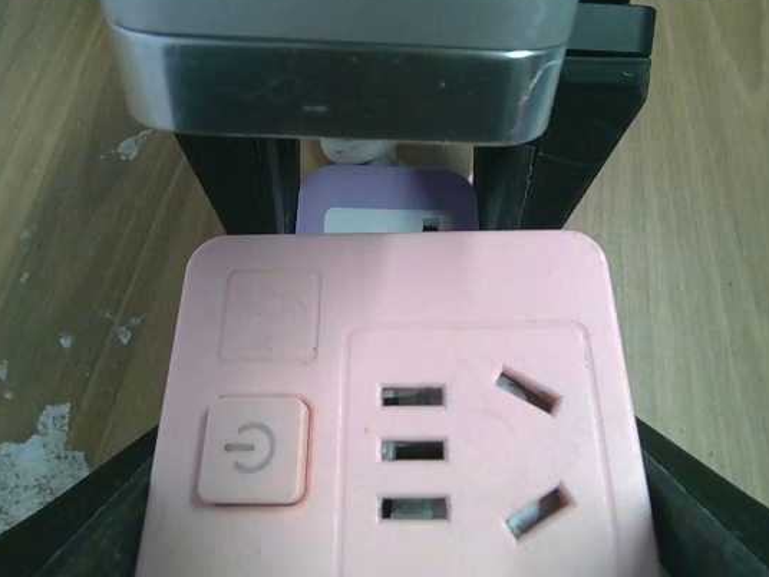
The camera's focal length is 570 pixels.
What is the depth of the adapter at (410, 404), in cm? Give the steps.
Actual size ~ 5.8 cm
Endpoints: (164, 404), (630, 404)
Size in the image = 630 - 164 = 466 px
Depth = focal length * actual size / size in the image = 570 * 5.8 / 466 = 7.1 cm
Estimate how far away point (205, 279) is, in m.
0.077
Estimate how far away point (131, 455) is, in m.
0.072
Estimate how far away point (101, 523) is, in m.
0.060
